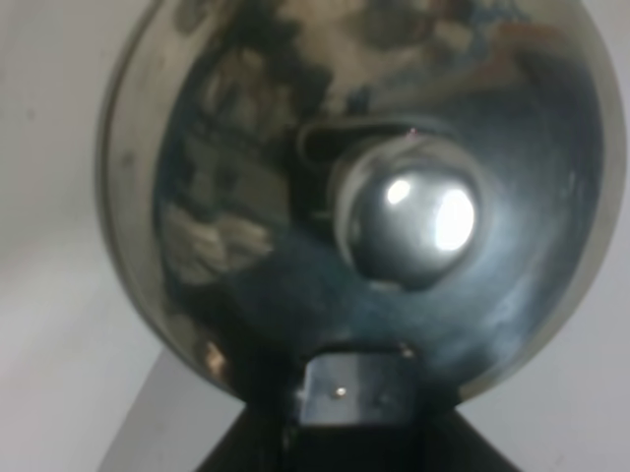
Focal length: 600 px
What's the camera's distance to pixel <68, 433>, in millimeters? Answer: 319
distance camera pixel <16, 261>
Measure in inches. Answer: 7.8
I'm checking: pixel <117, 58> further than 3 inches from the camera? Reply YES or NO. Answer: YES
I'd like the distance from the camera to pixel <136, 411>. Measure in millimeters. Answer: 382
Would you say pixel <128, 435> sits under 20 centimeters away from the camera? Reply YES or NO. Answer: NO
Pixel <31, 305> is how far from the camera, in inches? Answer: 8.7
